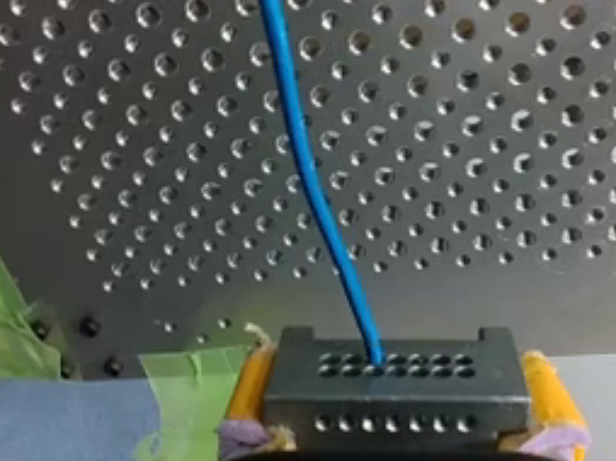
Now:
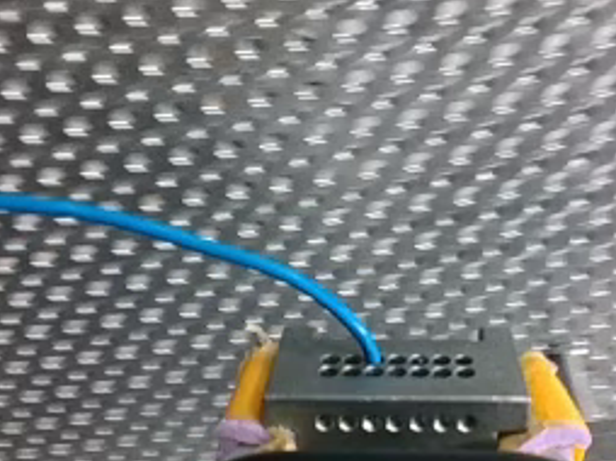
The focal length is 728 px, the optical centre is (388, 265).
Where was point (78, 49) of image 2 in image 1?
out of view
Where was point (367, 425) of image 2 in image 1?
moved
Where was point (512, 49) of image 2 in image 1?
out of view
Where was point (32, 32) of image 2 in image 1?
out of view
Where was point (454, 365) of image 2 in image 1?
on the gripper
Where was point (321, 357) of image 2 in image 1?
on the gripper
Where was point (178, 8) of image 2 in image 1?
out of view
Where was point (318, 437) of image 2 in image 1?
moved
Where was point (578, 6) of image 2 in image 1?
out of view
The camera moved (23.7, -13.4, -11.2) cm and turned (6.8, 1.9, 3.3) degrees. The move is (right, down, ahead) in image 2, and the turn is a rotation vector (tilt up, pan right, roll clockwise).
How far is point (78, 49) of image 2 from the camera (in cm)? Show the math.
Same point in image 1: out of view, so can't triangulate
Depth by eye ≈ 29.6 cm
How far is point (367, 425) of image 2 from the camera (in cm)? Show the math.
Same point in image 1: it moved, so can't triangulate
Depth by eye ≈ 11.9 cm
